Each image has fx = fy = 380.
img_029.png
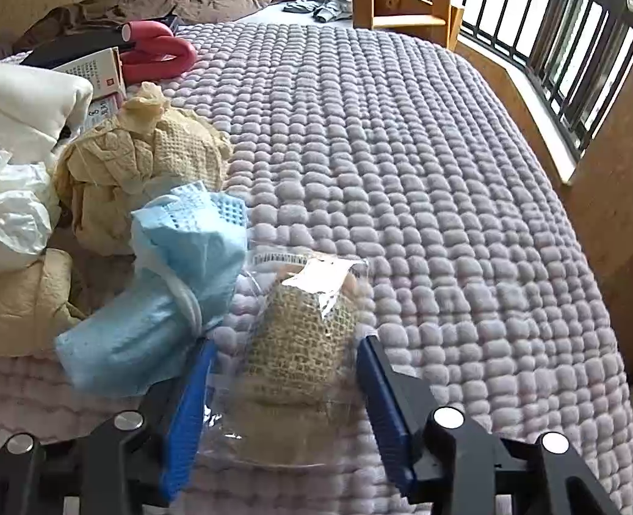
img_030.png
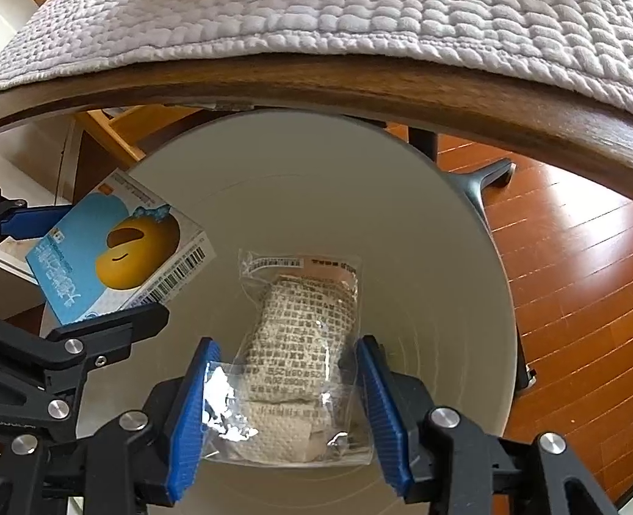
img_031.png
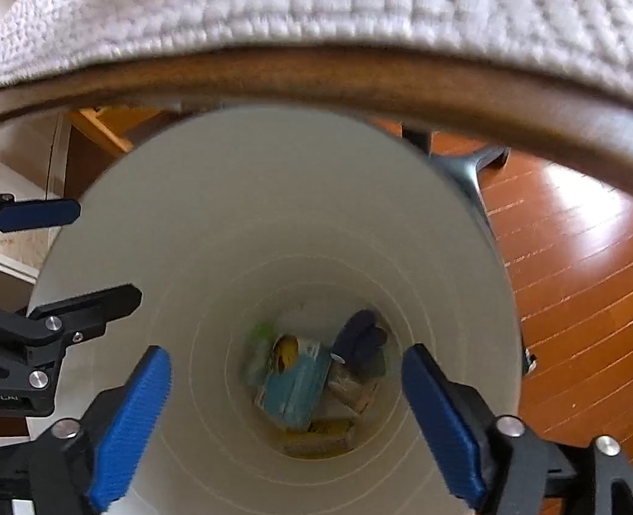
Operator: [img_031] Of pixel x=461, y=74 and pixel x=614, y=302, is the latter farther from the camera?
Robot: Yes
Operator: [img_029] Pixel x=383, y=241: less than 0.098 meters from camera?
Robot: No
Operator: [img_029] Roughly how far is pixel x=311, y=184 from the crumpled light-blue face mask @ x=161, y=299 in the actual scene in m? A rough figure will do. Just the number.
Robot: 0.10
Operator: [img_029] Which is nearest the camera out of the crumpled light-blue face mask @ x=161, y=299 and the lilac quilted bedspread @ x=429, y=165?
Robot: crumpled light-blue face mask
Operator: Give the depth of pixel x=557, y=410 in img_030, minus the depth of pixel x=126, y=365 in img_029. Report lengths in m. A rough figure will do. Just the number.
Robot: 0.70
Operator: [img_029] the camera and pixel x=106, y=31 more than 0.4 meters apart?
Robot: No
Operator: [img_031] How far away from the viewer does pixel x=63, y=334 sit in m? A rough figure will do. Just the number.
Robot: 0.12
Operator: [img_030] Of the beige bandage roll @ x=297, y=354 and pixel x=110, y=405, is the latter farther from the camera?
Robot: Yes
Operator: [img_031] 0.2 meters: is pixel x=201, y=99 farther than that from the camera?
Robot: No
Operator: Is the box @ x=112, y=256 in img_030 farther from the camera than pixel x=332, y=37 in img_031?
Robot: Yes
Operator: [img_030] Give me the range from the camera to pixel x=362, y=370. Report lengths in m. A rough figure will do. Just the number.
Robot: 0.10
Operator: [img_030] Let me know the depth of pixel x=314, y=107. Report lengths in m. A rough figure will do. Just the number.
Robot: 0.11
